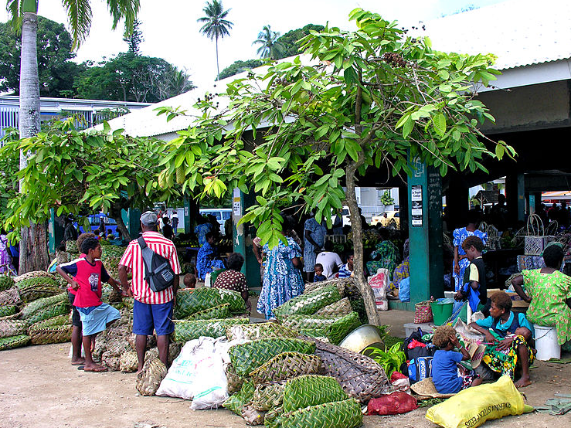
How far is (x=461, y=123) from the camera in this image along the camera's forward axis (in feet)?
17.0

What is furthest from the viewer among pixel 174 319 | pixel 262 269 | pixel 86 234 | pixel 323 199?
pixel 262 269

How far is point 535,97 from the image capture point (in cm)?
847

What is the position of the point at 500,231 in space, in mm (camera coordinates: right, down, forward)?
(5078, 411, 13599)

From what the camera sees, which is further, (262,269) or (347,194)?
(262,269)

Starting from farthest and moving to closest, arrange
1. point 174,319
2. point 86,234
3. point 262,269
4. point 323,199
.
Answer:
point 262,269 → point 86,234 → point 174,319 → point 323,199

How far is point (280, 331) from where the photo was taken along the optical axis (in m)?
5.48

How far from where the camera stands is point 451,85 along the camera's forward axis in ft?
17.0

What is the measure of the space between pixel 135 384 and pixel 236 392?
1.47 m

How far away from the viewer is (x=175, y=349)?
6.06m

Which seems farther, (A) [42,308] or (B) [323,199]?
(A) [42,308]

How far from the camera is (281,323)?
20.1ft

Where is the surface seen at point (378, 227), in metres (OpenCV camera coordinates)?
(2.52, 0.37, 15.64)

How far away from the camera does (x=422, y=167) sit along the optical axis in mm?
9215

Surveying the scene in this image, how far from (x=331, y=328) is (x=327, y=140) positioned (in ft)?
6.30

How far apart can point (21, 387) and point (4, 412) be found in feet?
2.70

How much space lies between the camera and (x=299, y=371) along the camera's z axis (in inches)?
190

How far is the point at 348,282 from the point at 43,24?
47.3m

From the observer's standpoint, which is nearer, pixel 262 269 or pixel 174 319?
pixel 174 319

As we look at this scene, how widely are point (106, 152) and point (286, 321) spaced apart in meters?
4.34

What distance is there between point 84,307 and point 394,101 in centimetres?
424

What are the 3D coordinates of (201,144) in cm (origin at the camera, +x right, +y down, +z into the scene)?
(-87, -72, 594)

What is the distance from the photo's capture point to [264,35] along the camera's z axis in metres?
59.9
